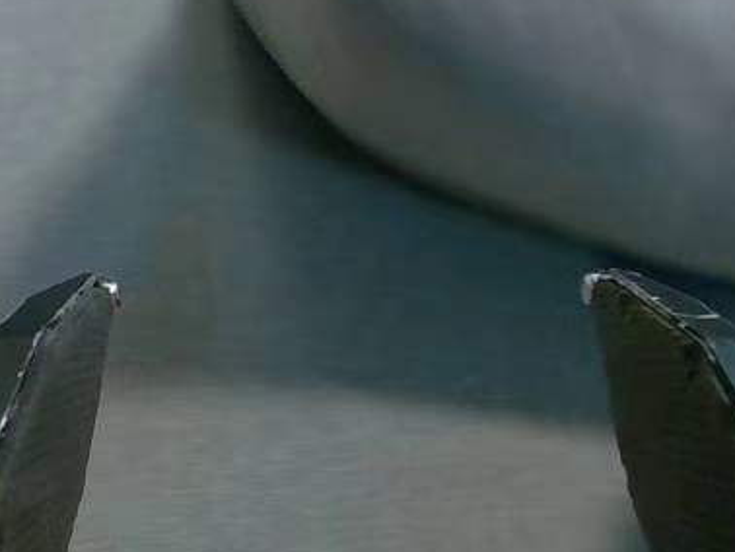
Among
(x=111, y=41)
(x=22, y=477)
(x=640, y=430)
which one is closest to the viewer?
(x=22, y=477)

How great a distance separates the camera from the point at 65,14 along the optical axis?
10.29 inches

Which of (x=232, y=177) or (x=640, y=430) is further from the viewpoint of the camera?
(x=232, y=177)

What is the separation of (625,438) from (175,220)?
16.3 centimetres

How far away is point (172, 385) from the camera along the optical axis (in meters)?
0.209

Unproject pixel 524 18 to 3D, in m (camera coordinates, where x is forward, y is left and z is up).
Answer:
(0.202, -0.040, 0.066)

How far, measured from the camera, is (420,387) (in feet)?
0.785

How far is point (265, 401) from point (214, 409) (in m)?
0.015

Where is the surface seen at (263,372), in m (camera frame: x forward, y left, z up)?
(0.222, 0.029, -0.027)

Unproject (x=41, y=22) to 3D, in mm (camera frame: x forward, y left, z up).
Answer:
(255, 111, 86)

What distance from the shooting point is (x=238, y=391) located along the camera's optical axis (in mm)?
216

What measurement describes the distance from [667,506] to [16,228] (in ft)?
0.597

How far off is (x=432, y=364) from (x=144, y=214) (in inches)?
3.85

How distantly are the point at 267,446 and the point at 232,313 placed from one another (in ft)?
0.129

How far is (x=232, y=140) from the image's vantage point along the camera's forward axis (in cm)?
25.8

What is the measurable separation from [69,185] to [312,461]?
0.106m

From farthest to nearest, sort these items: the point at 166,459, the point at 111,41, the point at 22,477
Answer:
the point at 111,41 > the point at 166,459 > the point at 22,477

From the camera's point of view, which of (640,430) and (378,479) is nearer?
(640,430)

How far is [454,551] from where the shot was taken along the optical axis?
22.0 centimetres

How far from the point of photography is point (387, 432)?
22.9 centimetres

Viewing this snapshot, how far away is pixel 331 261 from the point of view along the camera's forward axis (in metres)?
0.247

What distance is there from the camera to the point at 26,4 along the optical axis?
0.256 meters

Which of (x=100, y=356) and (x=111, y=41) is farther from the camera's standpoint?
(x=111, y=41)
